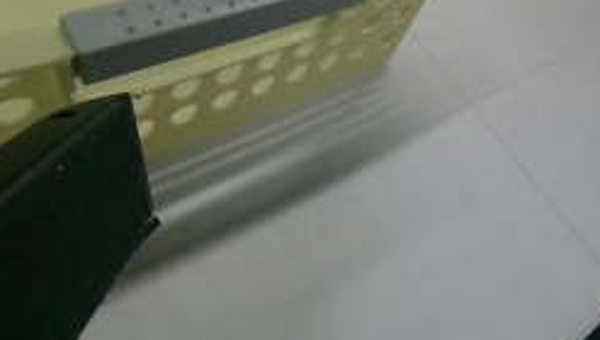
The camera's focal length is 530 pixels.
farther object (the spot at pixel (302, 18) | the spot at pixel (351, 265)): spot at pixel (351, 265)
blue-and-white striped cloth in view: No.
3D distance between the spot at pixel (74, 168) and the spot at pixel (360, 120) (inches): 6.2
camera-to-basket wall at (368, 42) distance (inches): 8.2
